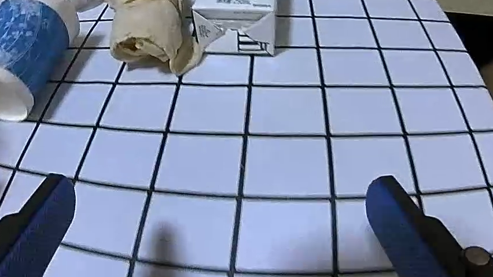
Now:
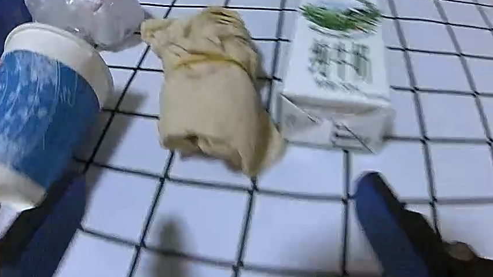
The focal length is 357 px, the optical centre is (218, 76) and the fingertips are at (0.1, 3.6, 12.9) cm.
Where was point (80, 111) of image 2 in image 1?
[55, 37]
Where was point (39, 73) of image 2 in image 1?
[27, 9]
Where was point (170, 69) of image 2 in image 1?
[119, 6]
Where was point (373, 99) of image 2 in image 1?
[258, 7]
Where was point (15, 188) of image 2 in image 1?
[8, 83]
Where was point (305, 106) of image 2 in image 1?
[212, 18]
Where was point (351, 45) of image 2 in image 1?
out of view
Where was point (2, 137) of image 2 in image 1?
out of view
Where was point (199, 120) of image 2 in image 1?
[136, 29]
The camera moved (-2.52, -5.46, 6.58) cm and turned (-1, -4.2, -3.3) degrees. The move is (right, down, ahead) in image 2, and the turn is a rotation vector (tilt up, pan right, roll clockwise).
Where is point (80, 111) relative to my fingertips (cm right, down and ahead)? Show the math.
Same point in image 1: (55, 37)
Lens distortion: too large to triangulate
Depth by eye ≈ 16.8 cm
Right of the camera ≈ -6.9 cm
Down from the camera ≈ 1.8 cm
From the fingertips = (right, down, depth) - fingertips = (-6.9, 1.8, 16.8) - (0.1, 3.6, 12.9) = (-7.0, -1.8, 3.9) cm
Between the fingers? no
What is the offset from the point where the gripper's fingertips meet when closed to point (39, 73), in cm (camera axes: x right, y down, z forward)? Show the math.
Same point in image 1: (27, 9)
Lens distortion: too large to triangulate
Depth by eye ≈ 15.5 cm
Right of the camera ≈ -8.6 cm
Down from the camera ≈ -0.2 cm
From the fingertips = (right, down, depth) - fingertips = (-8.6, -0.2, 15.5) - (0.1, 3.6, 12.9) = (-8.7, -3.8, 2.6) cm
Between the fingers? no
